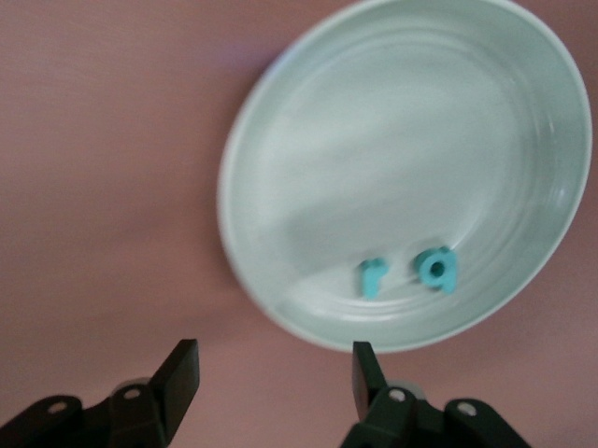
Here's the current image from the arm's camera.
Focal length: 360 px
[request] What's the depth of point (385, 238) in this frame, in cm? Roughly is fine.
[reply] It's about 22 cm away.
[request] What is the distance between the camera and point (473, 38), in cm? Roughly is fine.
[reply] I'd estimate 17 cm.
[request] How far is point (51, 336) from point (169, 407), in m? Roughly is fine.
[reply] Around 0.15 m.
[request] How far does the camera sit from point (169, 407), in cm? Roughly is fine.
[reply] About 12 cm.
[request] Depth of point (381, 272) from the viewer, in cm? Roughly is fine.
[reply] 23 cm or so.
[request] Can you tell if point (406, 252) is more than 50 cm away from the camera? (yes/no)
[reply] no
